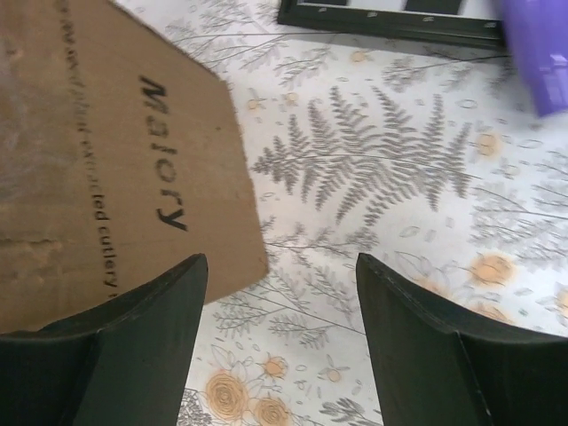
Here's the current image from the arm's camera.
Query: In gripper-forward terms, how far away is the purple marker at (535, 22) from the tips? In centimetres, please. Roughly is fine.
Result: 10cm along the approach axis.
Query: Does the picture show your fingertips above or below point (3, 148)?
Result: The fingertips appear below point (3, 148) in the picture.
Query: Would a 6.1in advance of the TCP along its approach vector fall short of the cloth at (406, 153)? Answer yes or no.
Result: No.
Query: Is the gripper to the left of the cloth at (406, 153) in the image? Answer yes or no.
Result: Yes.
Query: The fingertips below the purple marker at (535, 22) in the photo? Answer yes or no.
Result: Yes.
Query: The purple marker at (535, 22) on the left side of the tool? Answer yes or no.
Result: No.
